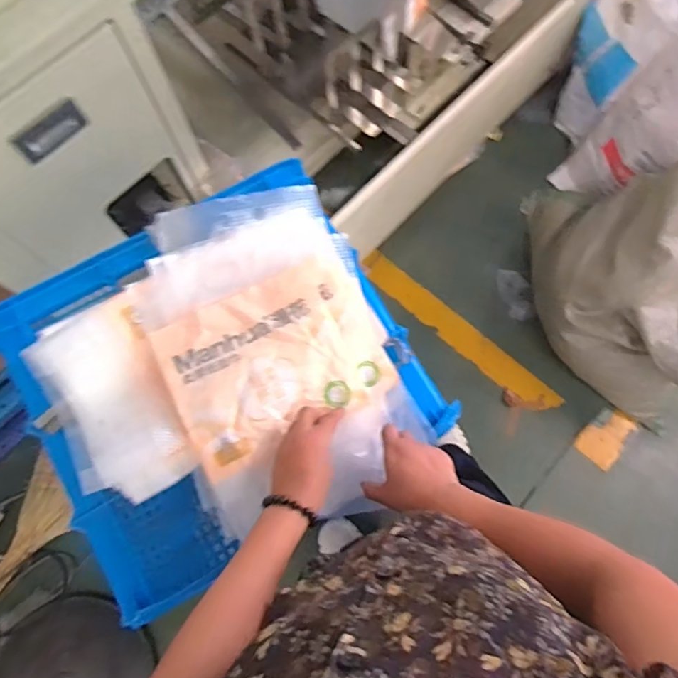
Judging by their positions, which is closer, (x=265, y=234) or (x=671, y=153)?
(x=265, y=234)

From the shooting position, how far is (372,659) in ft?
0.945

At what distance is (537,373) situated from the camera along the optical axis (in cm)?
150.8

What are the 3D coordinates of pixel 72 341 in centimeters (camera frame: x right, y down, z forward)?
(-35.2, 0.3, 72.3)

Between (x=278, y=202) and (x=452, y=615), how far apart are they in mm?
619

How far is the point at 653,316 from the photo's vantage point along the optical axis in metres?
1.185

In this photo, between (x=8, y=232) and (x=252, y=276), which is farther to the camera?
(x=8, y=232)

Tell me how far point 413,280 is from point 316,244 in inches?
33.94

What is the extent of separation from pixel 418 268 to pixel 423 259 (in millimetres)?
32

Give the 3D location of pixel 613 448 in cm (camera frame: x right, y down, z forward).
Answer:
(77.0, 30.5, 142.4)

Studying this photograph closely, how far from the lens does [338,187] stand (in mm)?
1668

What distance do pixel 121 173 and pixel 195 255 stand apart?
0.462m

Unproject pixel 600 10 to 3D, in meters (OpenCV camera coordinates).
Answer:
(0.725, -0.908, 1.425)

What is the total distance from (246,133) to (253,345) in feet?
3.412

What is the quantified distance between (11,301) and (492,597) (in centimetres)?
77.4

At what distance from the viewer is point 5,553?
1.402 metres

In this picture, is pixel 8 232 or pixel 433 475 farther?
pixel 8 232

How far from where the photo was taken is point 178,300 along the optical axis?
2.414 ft

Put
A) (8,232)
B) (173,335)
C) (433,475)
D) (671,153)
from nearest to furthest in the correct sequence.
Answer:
(433,475) < (173,335) < (8,232) < (671,153)

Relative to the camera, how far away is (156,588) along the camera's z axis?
699 mm

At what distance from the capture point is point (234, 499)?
2.243 ft

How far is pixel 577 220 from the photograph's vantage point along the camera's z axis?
141.0 cm

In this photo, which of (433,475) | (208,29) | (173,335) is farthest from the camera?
(208,29)
